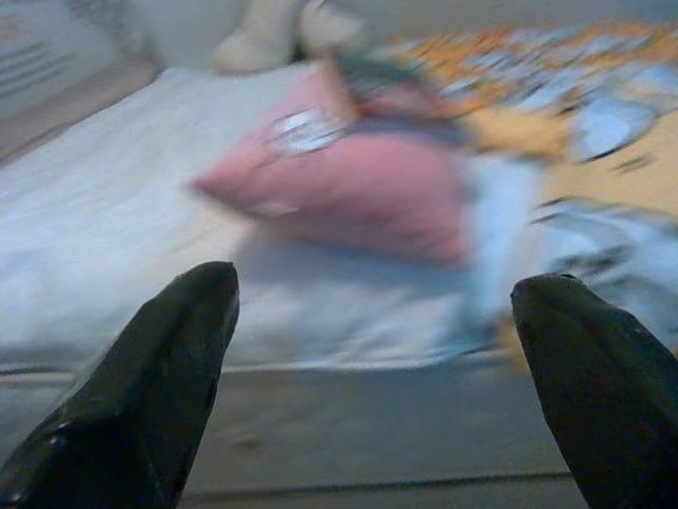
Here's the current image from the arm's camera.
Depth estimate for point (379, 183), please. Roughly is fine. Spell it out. Sixteen inches.
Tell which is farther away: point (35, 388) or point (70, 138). Point (70, 138).
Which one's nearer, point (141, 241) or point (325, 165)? Point (325, 165).
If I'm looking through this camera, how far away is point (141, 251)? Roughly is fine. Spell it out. Twenty inches.
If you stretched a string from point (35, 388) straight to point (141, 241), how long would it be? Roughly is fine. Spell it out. Eight inches.
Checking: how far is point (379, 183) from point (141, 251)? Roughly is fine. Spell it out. Twelve inches.
